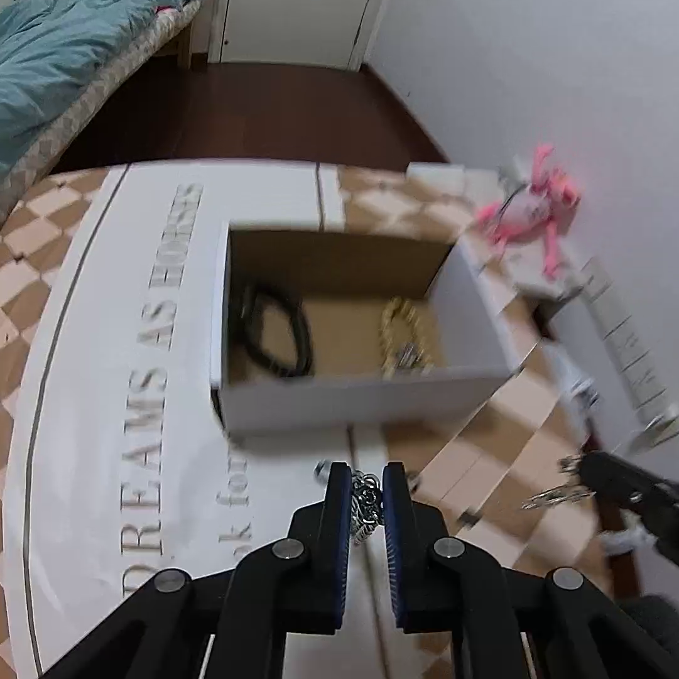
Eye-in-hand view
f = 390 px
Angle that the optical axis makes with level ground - 54°
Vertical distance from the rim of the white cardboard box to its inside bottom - 0.069 meters
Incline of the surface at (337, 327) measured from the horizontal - 1°
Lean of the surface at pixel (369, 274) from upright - 4°
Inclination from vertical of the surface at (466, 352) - 3°
